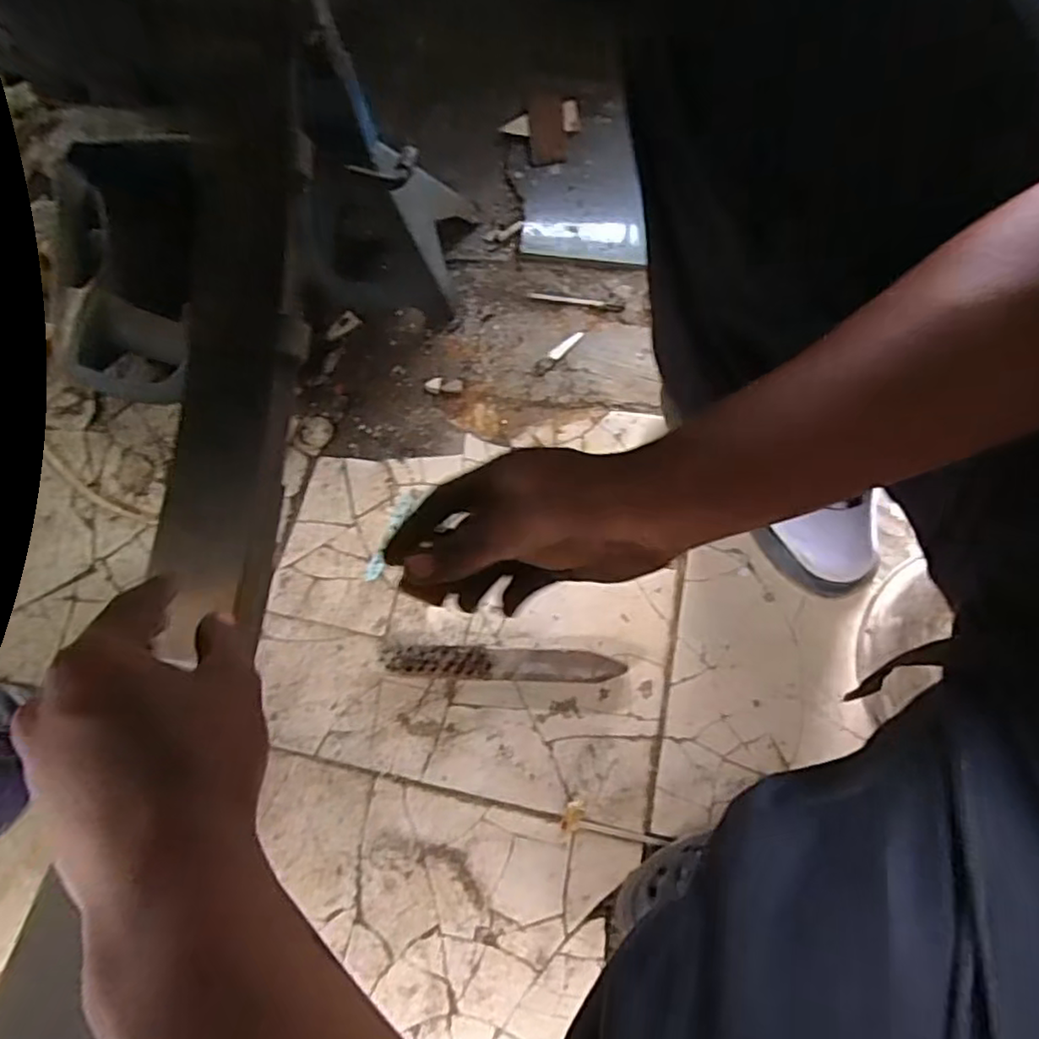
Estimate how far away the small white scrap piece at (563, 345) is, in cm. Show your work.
Opposite edges: (549, 359), (584, 333)
Physical span across the view ≈ 5.0 cm
Span in the image = sqrt((584 - 549)^2 + (359 - 333)^2) = 44 px
Focal length ≈ 650 px
Depth = focal length * physical span / span in the image = 650 * 5.0 / 44 = 73.9 cm
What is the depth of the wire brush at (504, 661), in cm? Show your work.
Opposite edges: (380, 658), (627, 669)
Physical span across the view ≈ 23.1 cm
Span in the image = sqrt((627 - 380)^2 + (669 - 658)^2) = 247 px
Depth = focal length * physical span / span in the image = 650 * 23.1 / 247 = 60.8 cm
